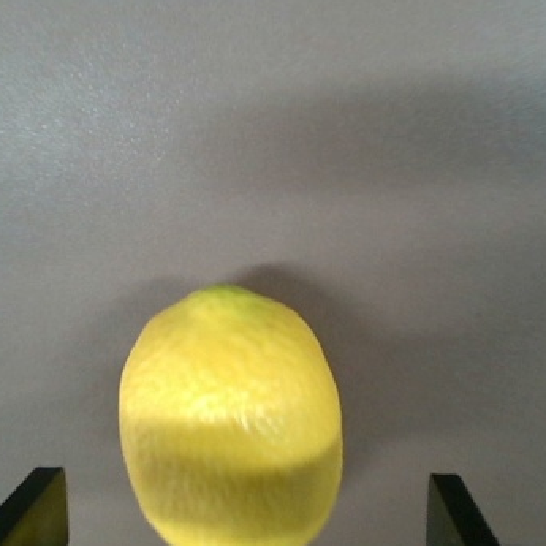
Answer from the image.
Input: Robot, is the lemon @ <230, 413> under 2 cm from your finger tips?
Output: no
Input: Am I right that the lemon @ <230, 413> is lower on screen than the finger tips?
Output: no
